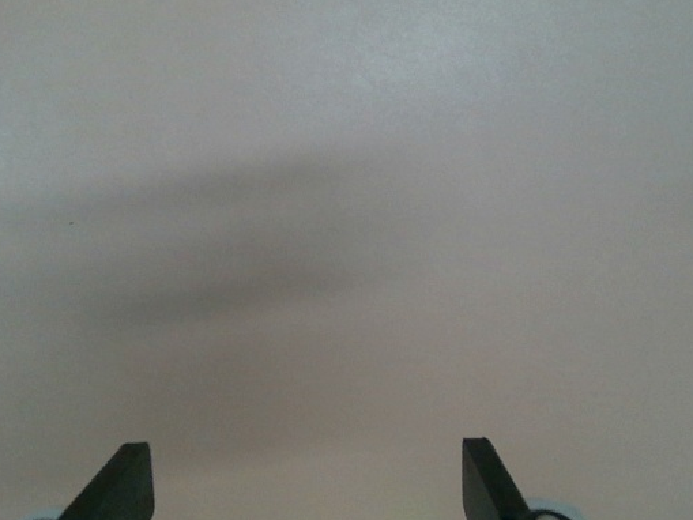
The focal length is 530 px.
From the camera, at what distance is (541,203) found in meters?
0.534

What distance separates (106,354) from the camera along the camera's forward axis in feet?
1.900

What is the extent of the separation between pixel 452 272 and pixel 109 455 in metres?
0.450

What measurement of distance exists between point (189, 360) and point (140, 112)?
0.872ft

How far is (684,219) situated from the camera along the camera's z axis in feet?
1.768

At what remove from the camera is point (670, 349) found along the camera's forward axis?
22.90 inches

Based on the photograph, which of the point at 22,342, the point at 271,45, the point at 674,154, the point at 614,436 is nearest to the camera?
the point at 271,45

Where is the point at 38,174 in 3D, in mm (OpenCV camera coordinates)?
(-307, -85, 521)

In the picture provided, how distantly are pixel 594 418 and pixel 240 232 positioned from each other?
17.85 inches

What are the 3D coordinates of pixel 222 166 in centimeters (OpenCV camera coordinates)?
(-12.2, -9.2, 52.0)

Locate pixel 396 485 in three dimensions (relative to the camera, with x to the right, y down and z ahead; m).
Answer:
(0.060, 0.270, 0.631)

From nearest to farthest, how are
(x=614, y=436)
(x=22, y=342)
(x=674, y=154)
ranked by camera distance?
(x=674, y=154)
(x=22, y=342)
(x=614, y=436)

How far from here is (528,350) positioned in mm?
581

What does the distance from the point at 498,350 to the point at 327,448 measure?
0.228 meters

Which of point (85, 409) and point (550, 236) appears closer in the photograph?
point (550, 236)

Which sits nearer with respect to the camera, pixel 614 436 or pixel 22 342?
pixel 22 342

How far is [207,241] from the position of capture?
0.543m

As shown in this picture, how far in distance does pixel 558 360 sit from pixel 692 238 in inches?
7.34

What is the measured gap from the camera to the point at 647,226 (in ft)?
1.774

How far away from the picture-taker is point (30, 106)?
0.501 metres

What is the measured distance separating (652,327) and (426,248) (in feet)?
0.878

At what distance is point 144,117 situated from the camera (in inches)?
19.90

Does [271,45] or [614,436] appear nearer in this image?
[271,45]
